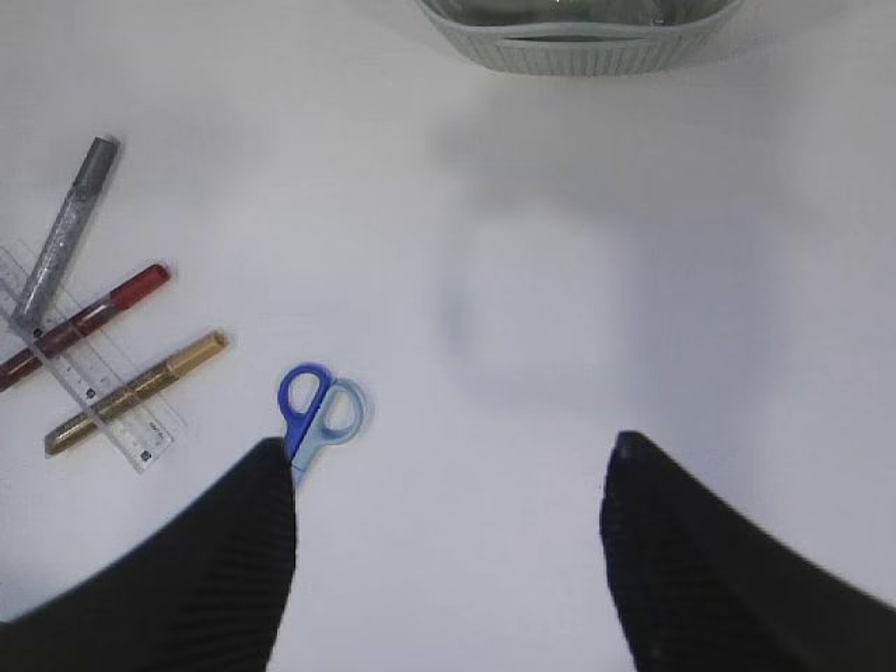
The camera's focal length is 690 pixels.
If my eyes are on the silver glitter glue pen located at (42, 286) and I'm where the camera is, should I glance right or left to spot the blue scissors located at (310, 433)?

Right.

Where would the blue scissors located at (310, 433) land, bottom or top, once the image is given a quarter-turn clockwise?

Top.

